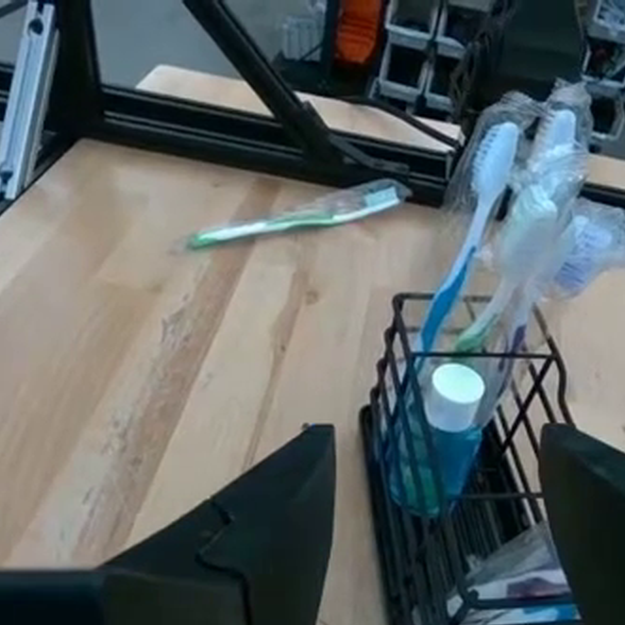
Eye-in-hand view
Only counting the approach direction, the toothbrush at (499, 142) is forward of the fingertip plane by 176 mm.
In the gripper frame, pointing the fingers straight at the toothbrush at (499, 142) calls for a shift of 41 mm right and 45 mm up.
